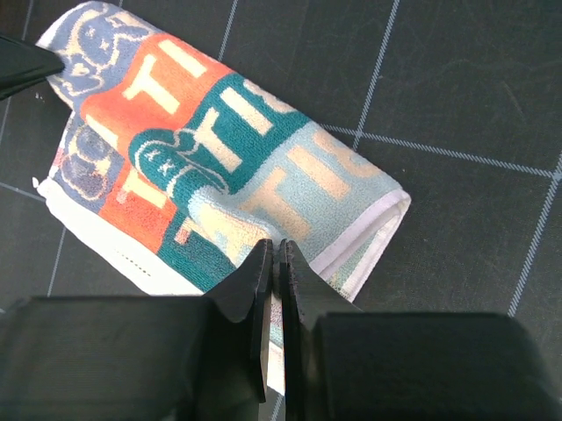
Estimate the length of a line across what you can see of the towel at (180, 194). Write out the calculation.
Actual size ~ 16.6 cm
Opposite edges: (128, 278), (251, 82)
Size in the image = sqrt((251 - 128)**2 + (278 - 82)**2) = 231 px
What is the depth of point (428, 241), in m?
0.19
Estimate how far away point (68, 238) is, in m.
0.28
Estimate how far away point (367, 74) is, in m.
0.21
